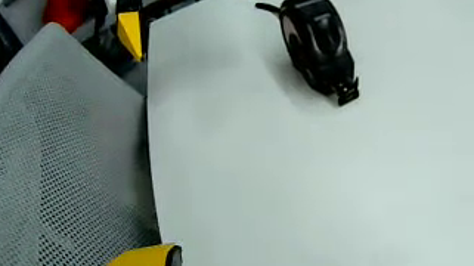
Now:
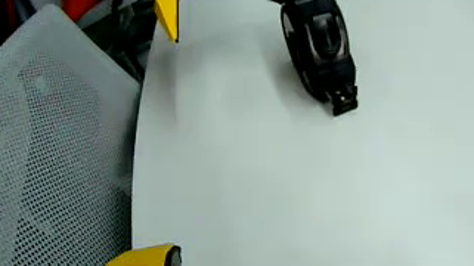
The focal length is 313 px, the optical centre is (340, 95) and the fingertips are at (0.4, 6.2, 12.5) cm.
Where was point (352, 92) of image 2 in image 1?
[354, 83]
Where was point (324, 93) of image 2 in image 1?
[328, 86]
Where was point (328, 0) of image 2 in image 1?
[325, 2]
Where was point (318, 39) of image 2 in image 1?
[320, 37]
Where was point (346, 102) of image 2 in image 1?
[349, 93]
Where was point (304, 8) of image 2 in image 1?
[305, 10]
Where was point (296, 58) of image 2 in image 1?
[297, 57]
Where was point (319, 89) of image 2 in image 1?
[323, 83]
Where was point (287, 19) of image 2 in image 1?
[288, 22]
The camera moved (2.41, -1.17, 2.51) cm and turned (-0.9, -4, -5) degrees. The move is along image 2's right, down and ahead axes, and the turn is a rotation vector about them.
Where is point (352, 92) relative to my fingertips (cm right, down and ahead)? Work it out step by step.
Match in image 1: (354, 83)
Lens distortion: small
Without the rotation = (354, 83) rotated by (0.9, 4, 5) degrees = (377, 80)
Shift in x = 377 - 352 = 25 px
Pixels from centre = 377 - 340 = 37 px
Depth = (focal length * move right - pixels from centre * move ahead) / shift = (313 * 2.41 - 37 * 2.51) / 25 = (754.33 - 92.87) / 25 = 661.46 / 25 = 26.5 cm
Right of the camera = (x - centre x) * depth / focal length = (352 - 340) * 26.5 / 313 = 1.0 cm
Down from the camera = (y - centre y) * depth / focal length = (92 - 95) * 26.5 / 313 = -0.3 cm
Offset = (right, down, depth) - fingertips = (1.0, -0.3, 26.5) - (0.4, 6.2, 12.5) = (0.6, -6.5, 14.0) cm
If I closed now, would that point be between the fingertips? no
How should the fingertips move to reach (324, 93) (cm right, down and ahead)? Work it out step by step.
Match in image 1: (328, 86)
Lens distortion: small
Without the rotation = (328, 86) rotated by (0.9, 4, 5) degrees = (351, 81)
Shift in x = 351 - 324 = 27 px
Pixels from centre = 351 - 340 = 11 px
Depth = (focal length * move right - pixels from centre * move ahead) / shift = (313 * 2.41 - 11 * 2.51) / 27 = (754.33 - 27.61) / 27 = 726.72 / 27 = 26.9 cm
Right of the camera = (x - centre x) * depth / focal length = (324 - 340) * 26.9 / 313 = -1.4 cm
Down from the camera = (y - centre y) * depth / focal length = (93 - 95) * 26.9 / 313 = -0.2 cm
Offset = (right, down, depth) - fingertips = (-1.4, -0.2, 26.9) - (0.4, 6.2, 12.5) = (-1.8, -6.4, 14.4) cm
If I closed now, would that point be between the fingertips? no
